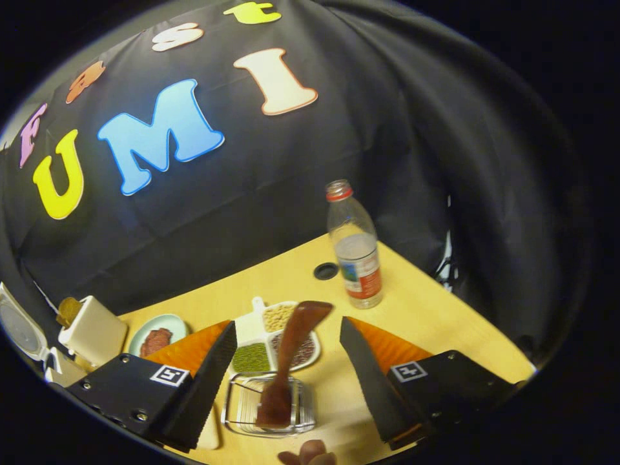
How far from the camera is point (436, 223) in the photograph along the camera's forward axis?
64.2cm

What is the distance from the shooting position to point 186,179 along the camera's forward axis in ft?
1.56

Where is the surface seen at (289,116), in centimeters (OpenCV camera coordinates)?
(-4.6, -36.8, 49.8)

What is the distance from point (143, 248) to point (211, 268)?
0.774 ft

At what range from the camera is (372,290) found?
271mm

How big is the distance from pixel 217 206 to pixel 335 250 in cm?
40.3

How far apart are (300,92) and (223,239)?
0.55m

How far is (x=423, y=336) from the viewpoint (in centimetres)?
21.2

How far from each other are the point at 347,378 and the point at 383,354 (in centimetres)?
16.9

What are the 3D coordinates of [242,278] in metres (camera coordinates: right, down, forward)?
(-0.164, 0.129, 0.481)

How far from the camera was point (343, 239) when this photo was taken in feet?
0.80

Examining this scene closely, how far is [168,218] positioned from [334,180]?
0.49 meters

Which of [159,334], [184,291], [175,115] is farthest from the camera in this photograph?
[184,291]

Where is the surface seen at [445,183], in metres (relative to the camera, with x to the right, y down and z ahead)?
(0.446, -0.178, 0.555)

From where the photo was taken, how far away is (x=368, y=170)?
595 mm

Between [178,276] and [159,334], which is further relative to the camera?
[178,276]

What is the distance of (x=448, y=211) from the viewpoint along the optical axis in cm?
60.4

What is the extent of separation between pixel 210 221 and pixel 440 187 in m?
0.73

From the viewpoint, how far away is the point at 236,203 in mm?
537

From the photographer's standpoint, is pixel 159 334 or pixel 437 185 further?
pixel 437 185

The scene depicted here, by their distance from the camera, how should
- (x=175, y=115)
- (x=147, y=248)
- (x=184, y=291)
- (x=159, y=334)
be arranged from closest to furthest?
(x=159, y=334), (x=175, y=115), (x=147, y=248), (x=184, y=291)

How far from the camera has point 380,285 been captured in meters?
0.28

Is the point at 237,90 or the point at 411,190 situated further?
the point at 411,190
